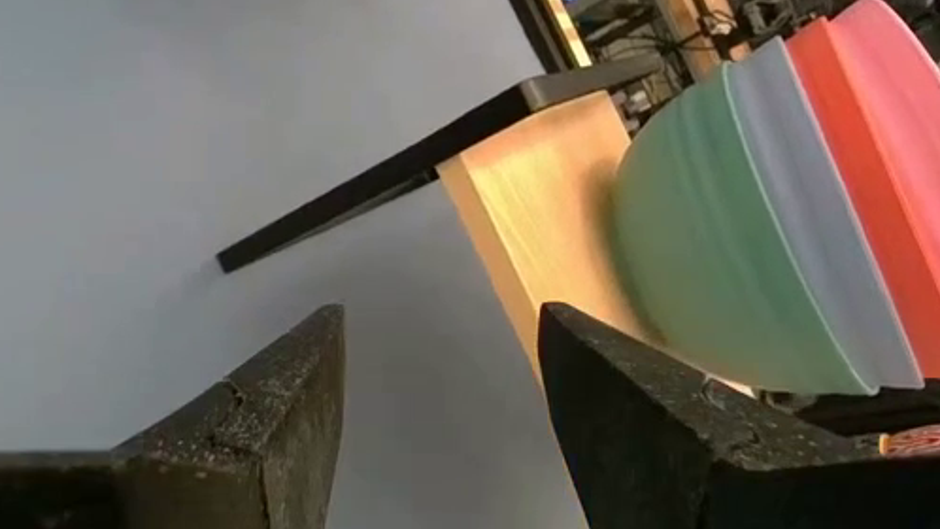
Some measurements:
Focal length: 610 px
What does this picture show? It shows a stack of colourful bowls against a pale wooden surface, with a black flat object beside it, a plain grey area, and two dark gripper fingers in the foreground.
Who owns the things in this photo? I can't tell from the photo who owns them.
Which side of the fingers is the stacked bowls at (795, 237) on, and how far over? No need to be exact. 13 cm right.
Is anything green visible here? Yes, one of the bowls is green.
How far forward, along the gripper's axis, is the stacked bowls at (795, 237) from the tips of the jaws? No need to be exact. 10 cm.
